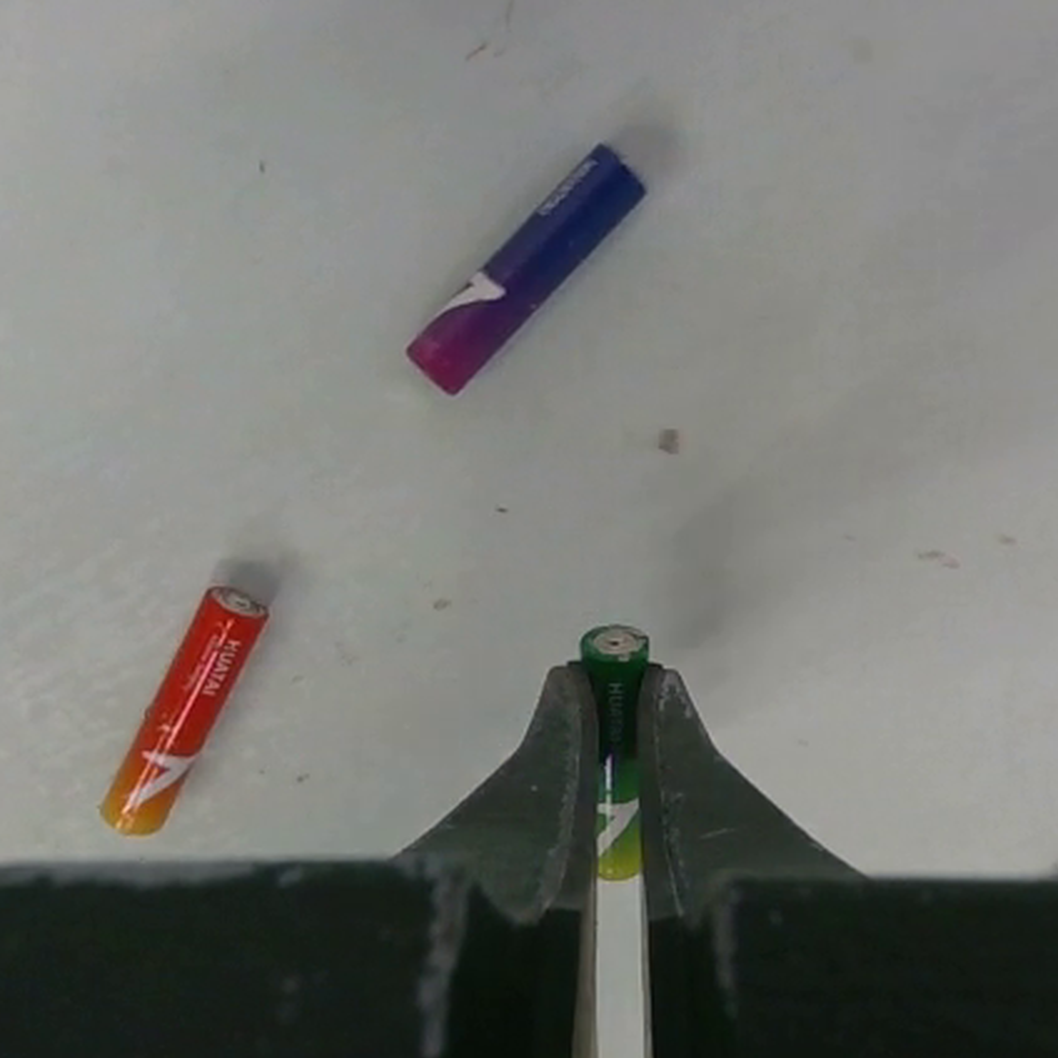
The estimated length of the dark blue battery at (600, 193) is 42 mm.
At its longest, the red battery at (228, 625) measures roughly 44 mm.
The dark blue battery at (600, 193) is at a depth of 142 mm.
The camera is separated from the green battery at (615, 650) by 139 mm.
